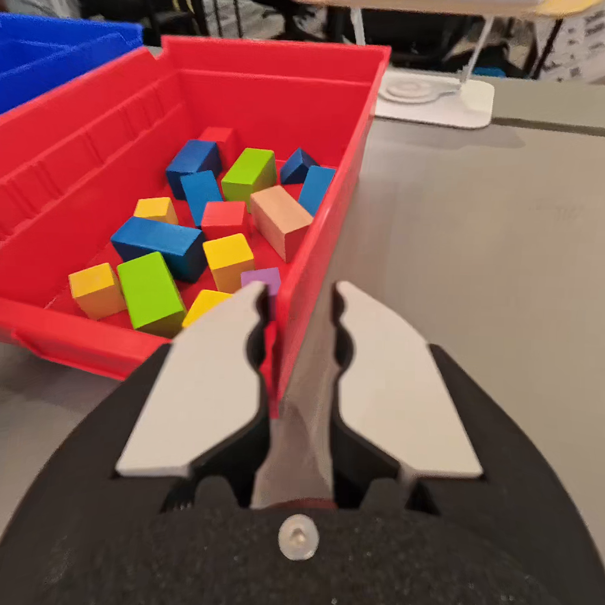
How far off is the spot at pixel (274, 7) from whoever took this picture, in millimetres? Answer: 2402mm
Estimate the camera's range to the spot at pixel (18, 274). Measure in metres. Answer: 0.212m
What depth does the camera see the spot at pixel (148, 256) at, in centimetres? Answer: 22.4cm
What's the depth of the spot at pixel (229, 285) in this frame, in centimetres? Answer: 23.0cm
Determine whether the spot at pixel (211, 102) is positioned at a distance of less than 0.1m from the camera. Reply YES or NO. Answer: NO
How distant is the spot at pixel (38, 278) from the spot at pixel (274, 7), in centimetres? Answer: 301.5cm
